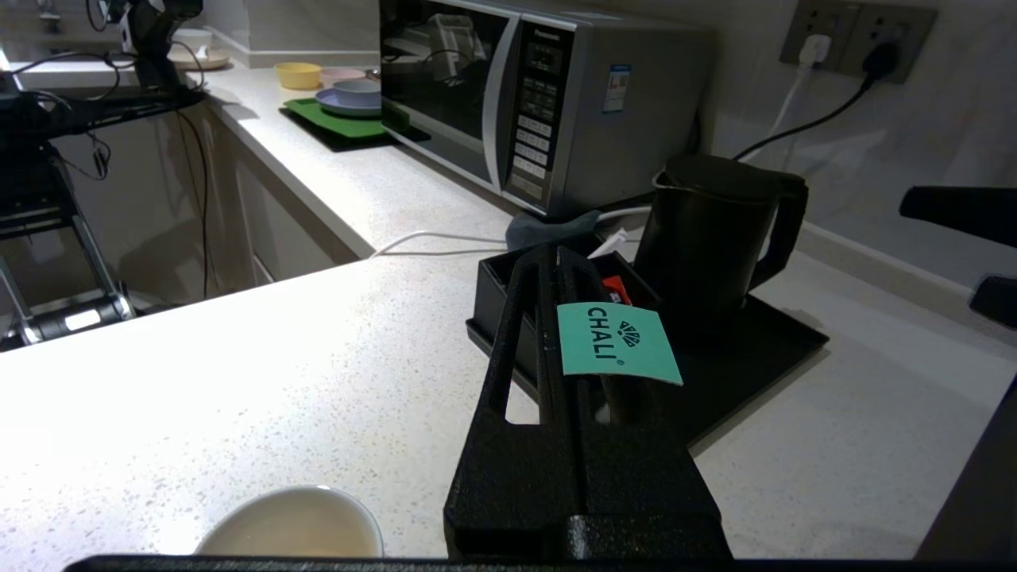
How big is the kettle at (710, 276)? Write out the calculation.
True size ≈ 19.2 cm
Edges: (695, 339), (738, 162)
Size in pixels = √((738 − 695)² + (339 − 162)²) = 182 px
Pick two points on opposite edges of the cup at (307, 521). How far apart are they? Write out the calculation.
True size ≈ 7.6 cm
Edges: (221, 521), (375, 521)
Size in pixels = 375 − 221 = 154 px
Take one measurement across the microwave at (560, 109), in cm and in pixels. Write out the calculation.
True size ≈ 54.4 cm
Edges: (383, 99), (694, 118)
Size in pixels = √((694 − 383)² + (118 − 99)²) = 312 px
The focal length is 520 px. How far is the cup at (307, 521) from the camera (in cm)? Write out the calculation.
Depth = focal length × true size / size in pixels = 520 × 7.6 / 154 = 25.7 cm
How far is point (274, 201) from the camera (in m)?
1.054
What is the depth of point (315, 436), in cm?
42.0
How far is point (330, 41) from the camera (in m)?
1.442
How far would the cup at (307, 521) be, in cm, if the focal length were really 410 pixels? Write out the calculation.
Depth = focal length × true size / size in pixels = 410 × 7.6 / 154 = 20.2 cm
